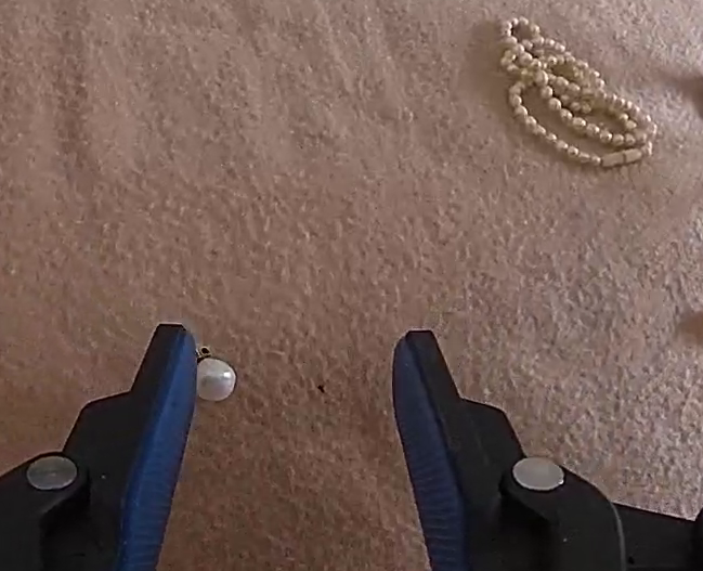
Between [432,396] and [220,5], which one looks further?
[220,5]

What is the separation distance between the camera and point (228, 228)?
0.155 metres

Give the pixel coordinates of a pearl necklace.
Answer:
(574, 96)

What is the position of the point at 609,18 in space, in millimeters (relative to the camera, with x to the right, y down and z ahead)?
(103, -100, 233)

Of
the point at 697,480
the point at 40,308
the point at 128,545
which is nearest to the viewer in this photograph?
the point at 128,545

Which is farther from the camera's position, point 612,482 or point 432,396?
point 612,482

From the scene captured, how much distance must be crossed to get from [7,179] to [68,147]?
18 millimetres

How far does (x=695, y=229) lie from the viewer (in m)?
0.195

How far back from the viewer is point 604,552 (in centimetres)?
7.1

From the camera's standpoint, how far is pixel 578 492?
0.265ft

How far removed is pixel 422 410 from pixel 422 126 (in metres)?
0.106

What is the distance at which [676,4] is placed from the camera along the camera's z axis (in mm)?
255

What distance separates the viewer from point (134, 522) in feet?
0.253

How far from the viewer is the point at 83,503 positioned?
0.251 ft

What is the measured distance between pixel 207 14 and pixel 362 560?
6.04 inches

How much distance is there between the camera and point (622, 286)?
178 millimetres

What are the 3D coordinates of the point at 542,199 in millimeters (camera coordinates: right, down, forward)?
(54, -23, 184)

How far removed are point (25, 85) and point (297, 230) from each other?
0.272 ft

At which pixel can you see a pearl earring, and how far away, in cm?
(213, 378), 13.5 cm
